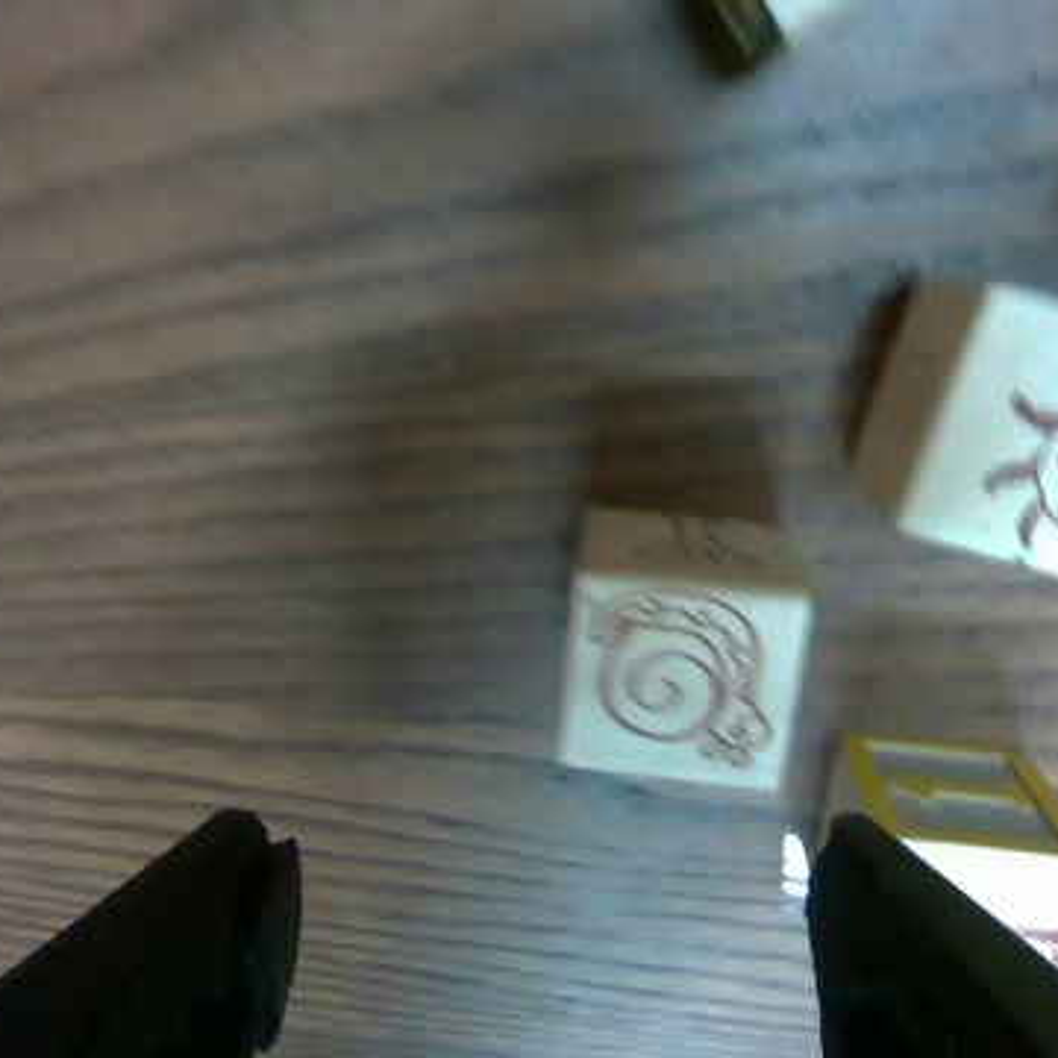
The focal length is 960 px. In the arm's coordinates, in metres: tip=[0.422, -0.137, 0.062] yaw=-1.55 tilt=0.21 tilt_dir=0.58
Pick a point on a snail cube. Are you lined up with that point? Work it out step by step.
Snail cube: at (692, 598)
Spot straight below the gripper: (544, 711)
Offset right in the image ≈ 0.018 m
Offset up in the image ≈ 0.018 m
Image right, in the arm's axes = (cos(yaw), sin(yaw)) = (cos(-1.55), sin(-1.55)) = (0.021, -1.000)
Image up, in the arm's axes = (-sin(yaw), cos(yaw)) = (1.000, 0.021)
Move = offset right × image right + offset up × image up = 0.018 × (0.021, -1.000) + 0.018 × (1.000, 0.021) = (0.018, -0.018) m
New position = tip + move = (0.422, -0.137) + (0.018, -0.018) = (0.440, -0.155) m
Distance to move = √(0.018² + (-0.018)²) = 0.025 m
Lined up (within 0.02 m)? 0.025 ≥ 0.02, so no
